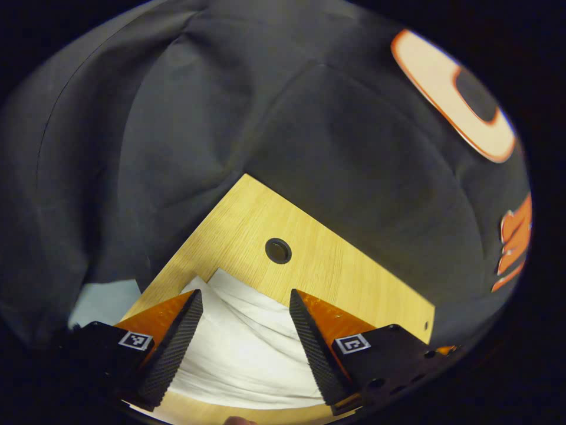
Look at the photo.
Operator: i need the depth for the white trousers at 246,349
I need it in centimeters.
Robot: about 17.9 cm
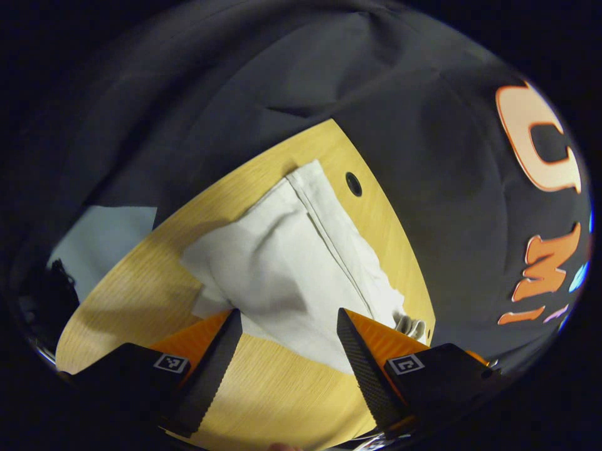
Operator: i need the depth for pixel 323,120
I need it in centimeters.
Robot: about 42.0 cm
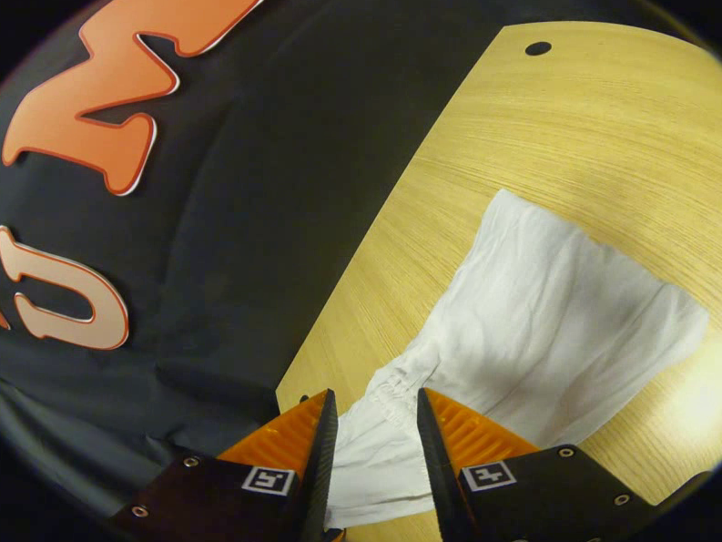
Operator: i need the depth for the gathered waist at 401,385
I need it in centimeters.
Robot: about 29.3 cm
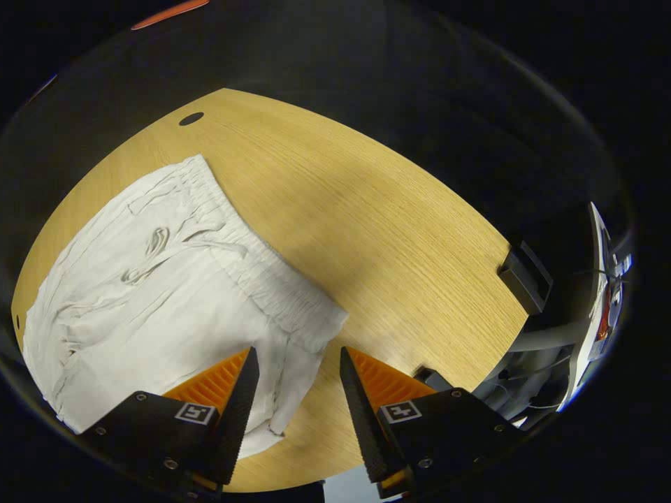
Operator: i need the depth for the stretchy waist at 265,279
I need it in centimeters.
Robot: about 16.6 cm
